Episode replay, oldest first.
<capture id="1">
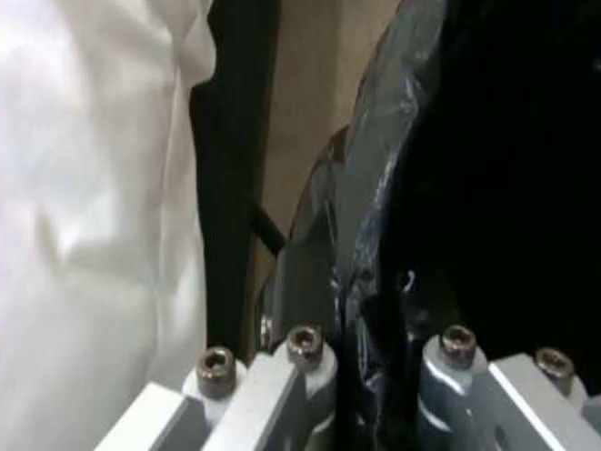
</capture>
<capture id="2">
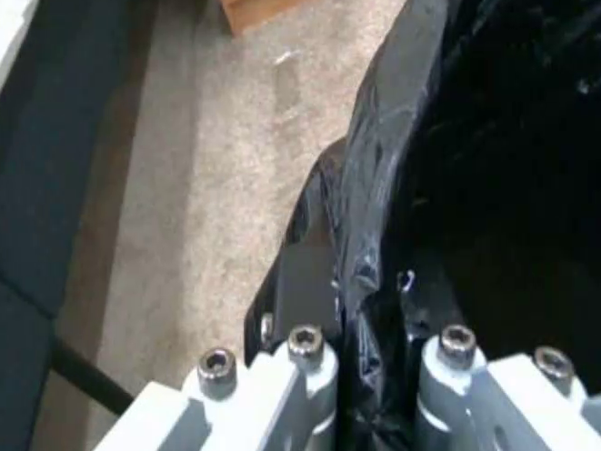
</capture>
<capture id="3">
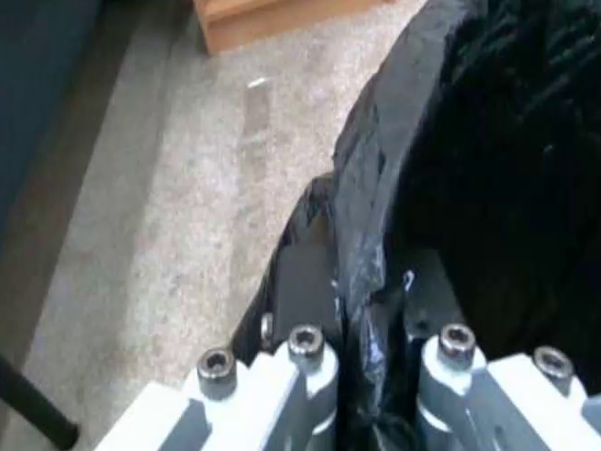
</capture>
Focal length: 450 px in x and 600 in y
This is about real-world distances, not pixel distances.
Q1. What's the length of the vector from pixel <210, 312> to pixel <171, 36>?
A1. Estimated: 62.3 cm.

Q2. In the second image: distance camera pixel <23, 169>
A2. 44.2 cm.

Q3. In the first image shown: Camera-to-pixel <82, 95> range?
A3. That's 22.0 cm.

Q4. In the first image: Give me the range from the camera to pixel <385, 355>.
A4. 9.7 cm, roughly.

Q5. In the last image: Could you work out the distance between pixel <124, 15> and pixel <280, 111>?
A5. I get 60.6 cm.

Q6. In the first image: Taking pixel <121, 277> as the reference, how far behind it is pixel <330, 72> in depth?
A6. It's 62.5 cm farther away.

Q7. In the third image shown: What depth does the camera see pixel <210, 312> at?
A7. It's 57.2 cm away.

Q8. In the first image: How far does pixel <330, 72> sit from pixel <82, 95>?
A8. ~66.4 cm

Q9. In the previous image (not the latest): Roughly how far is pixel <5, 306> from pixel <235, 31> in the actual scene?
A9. Roughly 66.9 cm in a straight line.

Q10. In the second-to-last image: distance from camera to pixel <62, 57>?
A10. Around 53.5 cm.

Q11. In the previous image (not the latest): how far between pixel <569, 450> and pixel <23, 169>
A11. ~49.5 cm

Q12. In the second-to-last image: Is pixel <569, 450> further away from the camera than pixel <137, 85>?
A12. no

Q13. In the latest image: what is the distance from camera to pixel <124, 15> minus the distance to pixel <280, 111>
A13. Approximately 36.7 cm.

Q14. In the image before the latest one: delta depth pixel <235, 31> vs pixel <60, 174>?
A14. Around 44.9 cm deeper.

